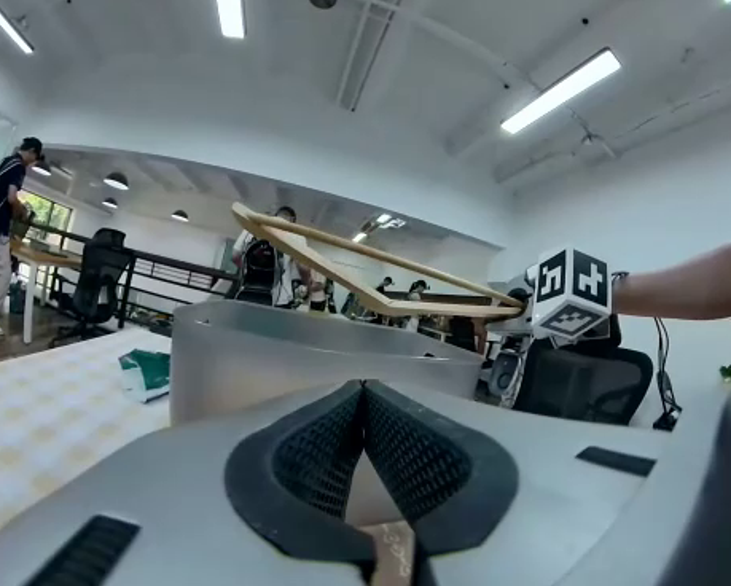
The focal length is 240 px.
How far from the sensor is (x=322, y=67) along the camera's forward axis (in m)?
2.273

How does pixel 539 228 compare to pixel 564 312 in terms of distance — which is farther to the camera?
pixel 539 228

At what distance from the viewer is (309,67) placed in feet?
7.469

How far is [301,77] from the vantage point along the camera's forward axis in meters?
2.437

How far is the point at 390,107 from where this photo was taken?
277.9 cm

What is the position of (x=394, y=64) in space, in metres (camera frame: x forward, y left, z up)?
(2.027, -0.348, 2.574)

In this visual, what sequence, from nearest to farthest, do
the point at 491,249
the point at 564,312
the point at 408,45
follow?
the point at 564,312, the point at 408,45, the point at 491,249

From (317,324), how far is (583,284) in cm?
38.2

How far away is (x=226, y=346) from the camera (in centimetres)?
18.9

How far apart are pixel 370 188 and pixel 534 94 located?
2400 mm

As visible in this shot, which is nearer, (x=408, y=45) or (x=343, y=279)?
(x=343, y=279)

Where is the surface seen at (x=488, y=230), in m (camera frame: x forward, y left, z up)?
(3.520, -1.961, 0.972)

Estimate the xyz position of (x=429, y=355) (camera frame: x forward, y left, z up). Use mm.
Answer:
(414, -111, -111)

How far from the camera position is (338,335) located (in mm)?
428

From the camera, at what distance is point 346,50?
1.990 meters

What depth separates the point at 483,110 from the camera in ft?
8.112

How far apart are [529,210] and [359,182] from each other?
2.794 meters

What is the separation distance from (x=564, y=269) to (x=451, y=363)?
0.530 ft

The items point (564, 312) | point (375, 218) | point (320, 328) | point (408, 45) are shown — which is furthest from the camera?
point (375, 218)

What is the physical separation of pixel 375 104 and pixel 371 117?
216mm

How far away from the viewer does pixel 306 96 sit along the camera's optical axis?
2.641 metres

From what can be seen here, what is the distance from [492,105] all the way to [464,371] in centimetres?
355.4

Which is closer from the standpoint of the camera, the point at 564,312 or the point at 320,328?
the point at 564,312
